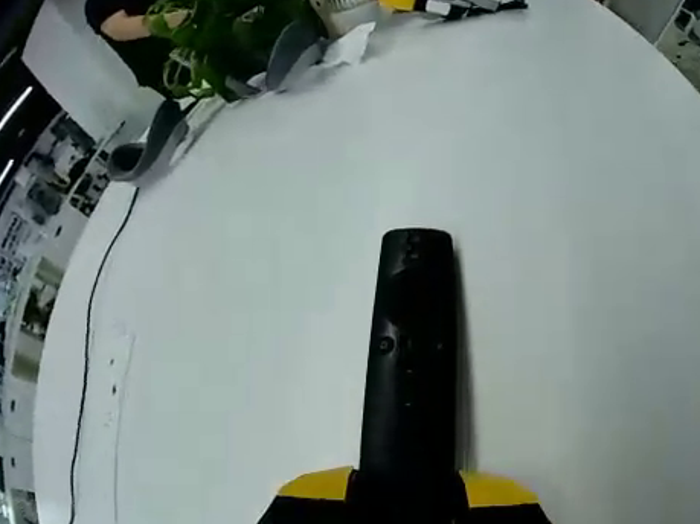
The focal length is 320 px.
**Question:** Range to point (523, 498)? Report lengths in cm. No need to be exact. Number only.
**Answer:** 6

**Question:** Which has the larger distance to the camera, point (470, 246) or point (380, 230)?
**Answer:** point (380, 230)

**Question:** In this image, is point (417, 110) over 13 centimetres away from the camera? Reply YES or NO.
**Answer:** YES

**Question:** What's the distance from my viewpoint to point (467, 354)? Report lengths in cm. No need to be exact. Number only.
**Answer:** 14

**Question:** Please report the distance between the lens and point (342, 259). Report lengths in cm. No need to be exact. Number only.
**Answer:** 19

